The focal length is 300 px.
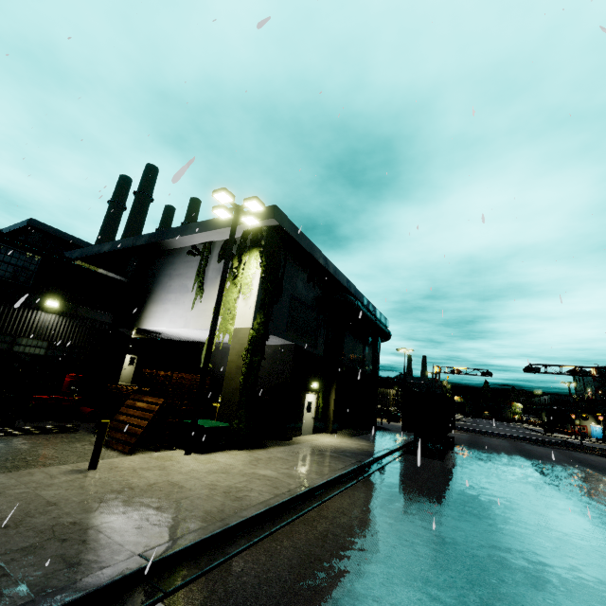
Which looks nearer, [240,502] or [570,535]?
[240,502]

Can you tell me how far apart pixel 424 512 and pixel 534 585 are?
320 centimetres

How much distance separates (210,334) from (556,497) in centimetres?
1505

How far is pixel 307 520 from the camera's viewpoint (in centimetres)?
708

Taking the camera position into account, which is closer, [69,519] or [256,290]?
[69,519]

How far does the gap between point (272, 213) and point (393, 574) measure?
12725 millimetres

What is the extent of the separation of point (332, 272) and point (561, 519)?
1469cm

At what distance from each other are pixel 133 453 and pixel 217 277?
28.4ft

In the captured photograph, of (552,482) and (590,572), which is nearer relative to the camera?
(590,572)

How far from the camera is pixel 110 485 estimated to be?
6.99m

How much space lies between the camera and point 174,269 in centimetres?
1789

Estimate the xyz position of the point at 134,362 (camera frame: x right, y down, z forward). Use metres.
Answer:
(-13.14, 4.63, 23.69)

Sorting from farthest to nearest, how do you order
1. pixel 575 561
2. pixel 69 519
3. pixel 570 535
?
pixel 570 535 > pixel 575 561 > pixel 69 519

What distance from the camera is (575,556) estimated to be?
6945mm

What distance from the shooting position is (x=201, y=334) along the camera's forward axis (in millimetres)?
17547

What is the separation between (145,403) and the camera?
1141cm

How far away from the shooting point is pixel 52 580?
377 centimetres

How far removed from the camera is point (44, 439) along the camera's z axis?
10.7 m

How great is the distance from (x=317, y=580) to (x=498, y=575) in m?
3.62

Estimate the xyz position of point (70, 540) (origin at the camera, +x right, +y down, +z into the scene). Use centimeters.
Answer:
(-358, 365, 467)

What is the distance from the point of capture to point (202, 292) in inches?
632

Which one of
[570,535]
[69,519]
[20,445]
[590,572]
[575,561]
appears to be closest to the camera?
[69,519]

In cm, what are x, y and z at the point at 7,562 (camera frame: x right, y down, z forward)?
(-390, 342, 399)
